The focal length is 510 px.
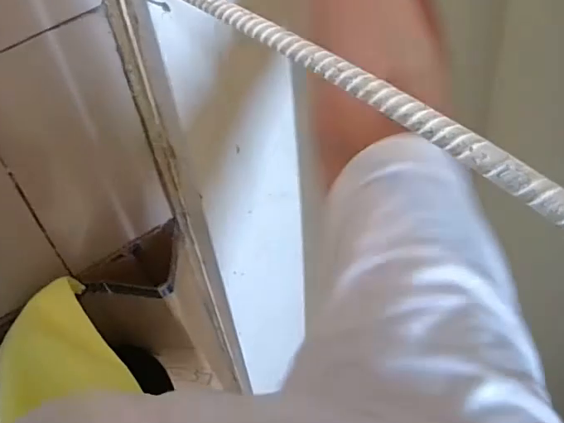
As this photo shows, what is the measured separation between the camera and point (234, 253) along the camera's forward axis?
0.58 m

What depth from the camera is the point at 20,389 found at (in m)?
0.45

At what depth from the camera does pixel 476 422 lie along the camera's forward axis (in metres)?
0.17

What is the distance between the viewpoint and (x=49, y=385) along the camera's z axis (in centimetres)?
45.0

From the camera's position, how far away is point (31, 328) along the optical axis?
482 mm

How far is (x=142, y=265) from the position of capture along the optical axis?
0.64 m

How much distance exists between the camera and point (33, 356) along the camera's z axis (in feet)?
1.52
